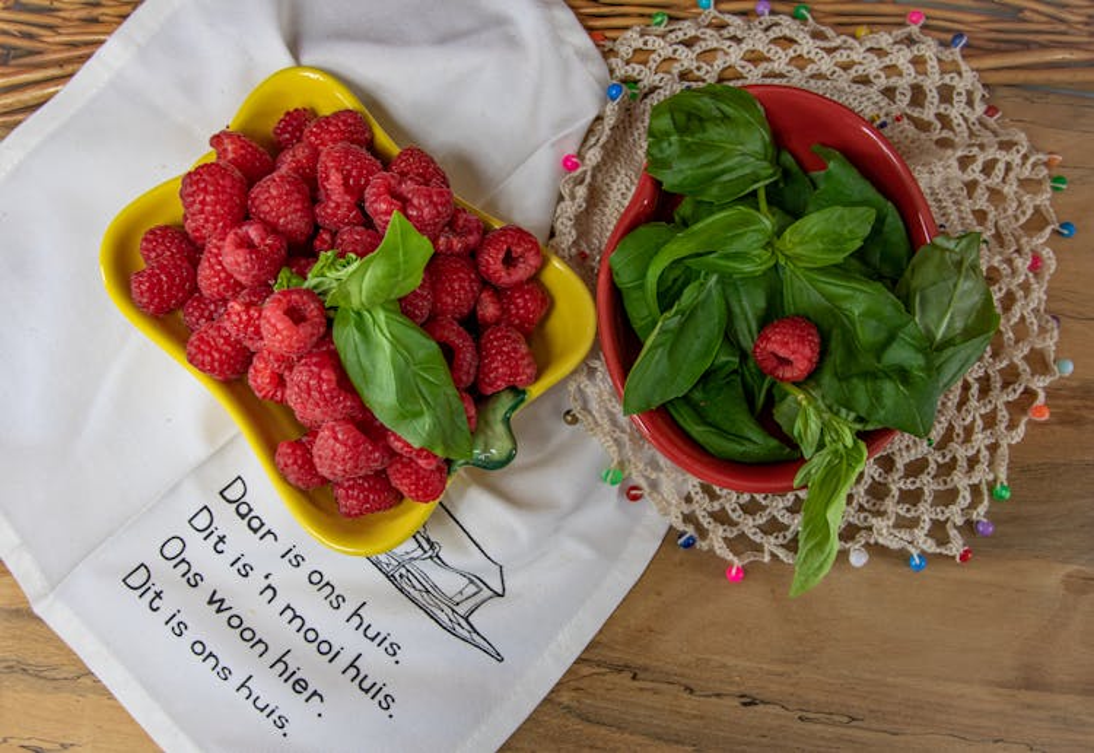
(1) With the gripper opened to 0.89 cm, will the raspberry at pixel (212, 200) fit between the fingers? True or false?
Solution: False.
(2) Does a 20 cm opening suffice to grasp the yellow ceramic dish at pixel (274, 418) across its width? True or false?
Solution: True.
(3) Determine the physical width of the crocheted doily at pixel (957, 200). Give it in cm.
Solution: 16.4 cm.
(4) Ignore everything else; how wide is the pile of raspberry at pixel (293, 321)? Give it in cm.
Solution: 10.7 cm.
(5) need width of the red ceramic bowl at pixel (652, 202)
Give it in cm.
Solution: 11.4 cm.
